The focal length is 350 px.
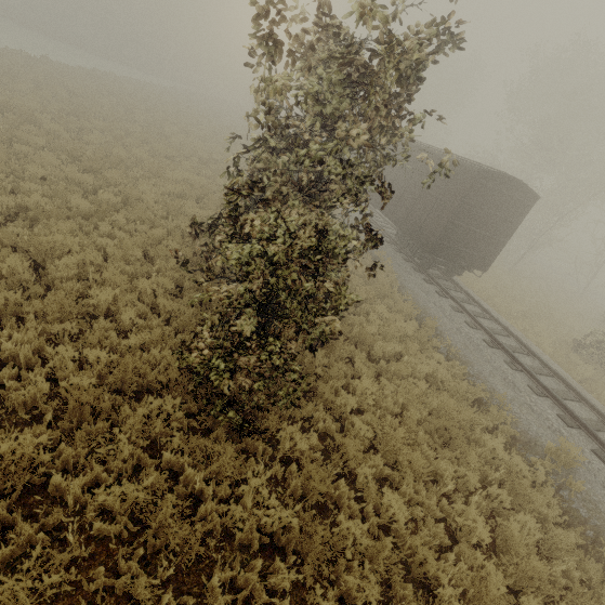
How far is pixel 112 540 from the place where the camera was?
4121 mm

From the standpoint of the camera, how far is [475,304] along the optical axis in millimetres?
14696

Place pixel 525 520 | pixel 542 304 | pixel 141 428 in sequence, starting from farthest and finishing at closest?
pixel 542 304
pixel 525 520
pixel 141 428

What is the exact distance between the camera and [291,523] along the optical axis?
478 cm

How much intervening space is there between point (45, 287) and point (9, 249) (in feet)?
3.07

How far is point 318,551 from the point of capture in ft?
15.3

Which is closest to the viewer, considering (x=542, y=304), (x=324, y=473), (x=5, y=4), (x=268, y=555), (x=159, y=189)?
(x=268, y=555)

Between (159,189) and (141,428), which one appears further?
(159,189)

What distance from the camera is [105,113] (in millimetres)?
19677

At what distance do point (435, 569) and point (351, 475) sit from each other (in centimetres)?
175

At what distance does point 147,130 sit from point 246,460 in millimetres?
20410

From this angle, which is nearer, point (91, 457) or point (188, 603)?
point (188, 603)

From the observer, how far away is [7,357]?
5398mm

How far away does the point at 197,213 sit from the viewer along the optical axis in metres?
12.3

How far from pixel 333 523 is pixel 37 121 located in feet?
58.0

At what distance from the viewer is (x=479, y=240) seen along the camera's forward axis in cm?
1463

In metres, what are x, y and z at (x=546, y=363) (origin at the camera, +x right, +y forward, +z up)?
(8.19, 11.69, -2.02)

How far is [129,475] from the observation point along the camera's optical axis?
4.77 metres

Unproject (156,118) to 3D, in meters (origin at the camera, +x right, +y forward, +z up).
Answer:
(-10.20, 23.89, 12.88)

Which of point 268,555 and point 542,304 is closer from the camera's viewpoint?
point 268,555

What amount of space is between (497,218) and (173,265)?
502 inches
